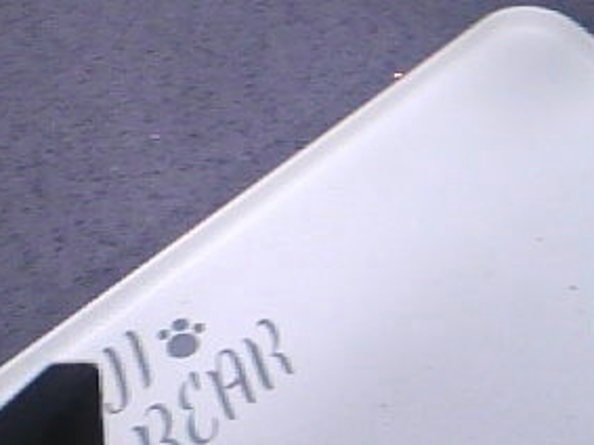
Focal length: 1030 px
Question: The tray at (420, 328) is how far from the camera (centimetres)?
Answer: 47.2 centimeters

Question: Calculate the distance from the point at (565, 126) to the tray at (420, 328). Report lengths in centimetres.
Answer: 13.2 centimeters

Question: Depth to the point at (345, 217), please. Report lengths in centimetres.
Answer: 50.2 centimeters

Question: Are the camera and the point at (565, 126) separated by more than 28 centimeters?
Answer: yes

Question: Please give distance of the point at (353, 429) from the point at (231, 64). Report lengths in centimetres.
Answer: 20.9 centimeters

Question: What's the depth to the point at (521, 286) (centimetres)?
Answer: 47.8 centimeters

